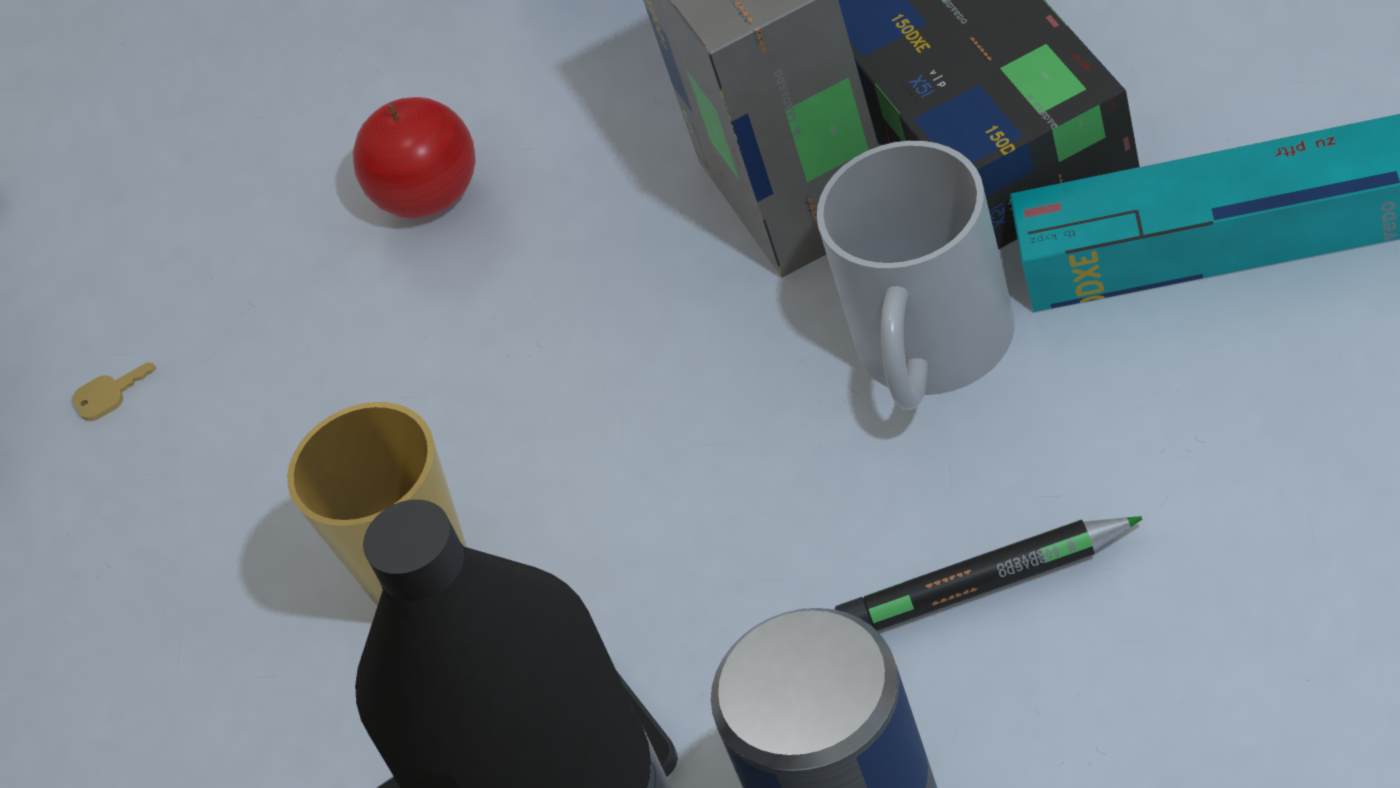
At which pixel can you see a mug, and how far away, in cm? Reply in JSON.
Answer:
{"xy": [928, 298], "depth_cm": 131.8}

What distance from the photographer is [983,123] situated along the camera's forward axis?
1.386 m

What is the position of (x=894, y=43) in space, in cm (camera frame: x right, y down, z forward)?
(9.4, -16.8, 143.2)

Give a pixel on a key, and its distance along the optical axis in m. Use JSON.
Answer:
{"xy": [106, 392], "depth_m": 1.490}

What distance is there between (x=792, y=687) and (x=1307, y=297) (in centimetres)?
35.0

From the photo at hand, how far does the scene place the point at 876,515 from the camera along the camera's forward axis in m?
1.334

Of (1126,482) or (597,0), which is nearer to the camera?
(1126,482)

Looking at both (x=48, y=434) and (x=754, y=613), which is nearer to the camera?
(x=754, y=613)

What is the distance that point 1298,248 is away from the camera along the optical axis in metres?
1.362

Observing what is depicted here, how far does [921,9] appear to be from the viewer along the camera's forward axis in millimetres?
1442

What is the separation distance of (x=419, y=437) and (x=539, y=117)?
283 mm

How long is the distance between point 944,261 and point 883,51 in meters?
0.166

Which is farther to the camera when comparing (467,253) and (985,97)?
(467,253)

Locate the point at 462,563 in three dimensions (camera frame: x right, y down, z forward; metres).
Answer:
(-0.079, 0.056, 0.990)

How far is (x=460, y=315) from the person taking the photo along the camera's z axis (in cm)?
147.0

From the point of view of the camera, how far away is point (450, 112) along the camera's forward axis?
1496 millimetres

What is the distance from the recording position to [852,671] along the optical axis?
45.36 inches

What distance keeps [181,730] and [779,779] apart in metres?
0.337

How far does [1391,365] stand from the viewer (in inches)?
51.93
